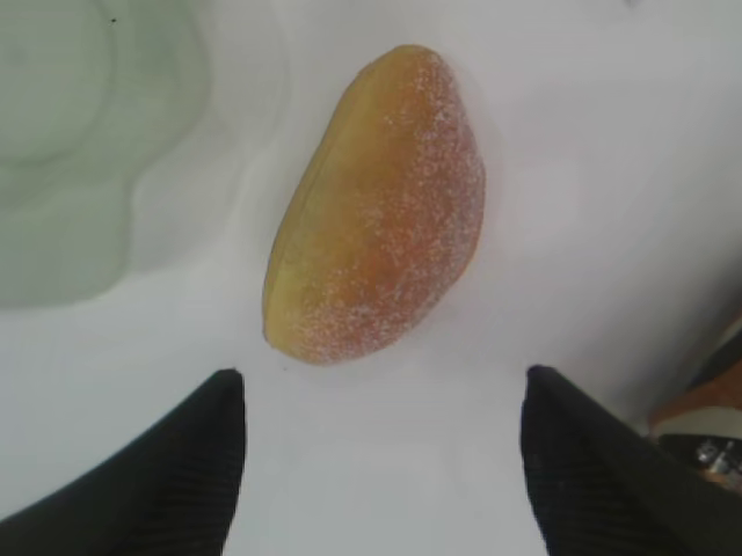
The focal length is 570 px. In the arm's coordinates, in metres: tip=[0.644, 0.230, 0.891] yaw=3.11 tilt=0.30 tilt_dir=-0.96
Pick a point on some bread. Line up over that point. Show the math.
Bread: at (383, 209)
Where the gripper would land: (418, 328)
Gap right in the picture ≈ -0.010 m
Gap up in the picture ≈ 0.040 m
Picture right, in the arm's axes = (cos(yaw), sin(yaw)) = (cos(3.11), sin(3.11)) = (-1.000, 0.032)
Picture up, in the arm's axes = (-sin(yaw), cos(yaw)) = (-0.032, -1.000)
Move = gap right × picture right + gap up × picture up = -0.010 × (-1.000, 0.032) + 0.040 × (-0.032, -1.000) = (0.009, -0.040) m
Goal = tip + move = (0.644, 0.230) + (0.009, -0.040) = (0.653, 0.190) m
Length of the move = √(0.009² + (-0.040)²) = 0.041 m
Lined up to begin with (within 0.02 m)? 0.041 ≥ 0.02, so no
